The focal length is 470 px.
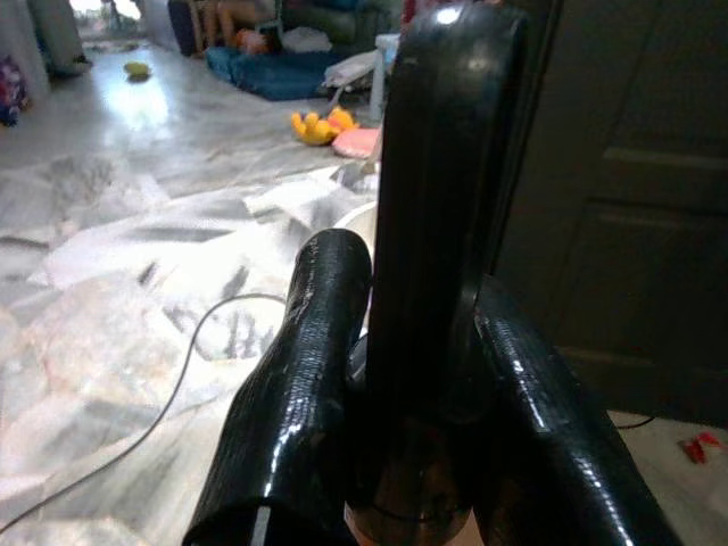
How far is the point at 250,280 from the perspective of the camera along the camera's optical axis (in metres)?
1.387

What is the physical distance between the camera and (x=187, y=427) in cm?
99.1

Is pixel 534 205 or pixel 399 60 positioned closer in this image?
pixel 399 60

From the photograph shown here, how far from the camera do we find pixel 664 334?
3.009 feet

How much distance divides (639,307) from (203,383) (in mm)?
955

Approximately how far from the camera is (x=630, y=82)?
699 mm

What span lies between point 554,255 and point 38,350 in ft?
3.999

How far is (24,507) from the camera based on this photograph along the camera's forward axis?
85.0cm

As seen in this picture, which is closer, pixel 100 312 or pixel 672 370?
pixel 672 370

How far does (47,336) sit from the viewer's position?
1.176 m

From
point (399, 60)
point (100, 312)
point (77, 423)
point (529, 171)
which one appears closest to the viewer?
point (399, 60)

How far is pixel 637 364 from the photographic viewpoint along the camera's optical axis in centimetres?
96.8

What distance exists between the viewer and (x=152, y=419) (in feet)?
3.288

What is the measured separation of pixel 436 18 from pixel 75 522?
3.466 feet

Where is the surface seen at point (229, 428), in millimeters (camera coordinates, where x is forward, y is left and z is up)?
(62, 19, -21)

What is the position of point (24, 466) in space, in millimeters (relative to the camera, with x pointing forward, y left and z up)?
(909, 673, -381)

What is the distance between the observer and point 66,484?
88.6cm

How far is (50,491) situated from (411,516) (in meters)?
1.073

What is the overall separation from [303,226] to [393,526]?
1.584 metres

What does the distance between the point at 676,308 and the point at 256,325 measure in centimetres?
96.1

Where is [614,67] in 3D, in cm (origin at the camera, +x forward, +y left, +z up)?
(69.1, -37.4, 30.9)

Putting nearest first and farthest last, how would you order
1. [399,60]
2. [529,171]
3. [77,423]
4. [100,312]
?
[399,60] → [529,171] → [77,423] → [100,312]

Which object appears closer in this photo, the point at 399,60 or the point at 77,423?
the point at 399,60
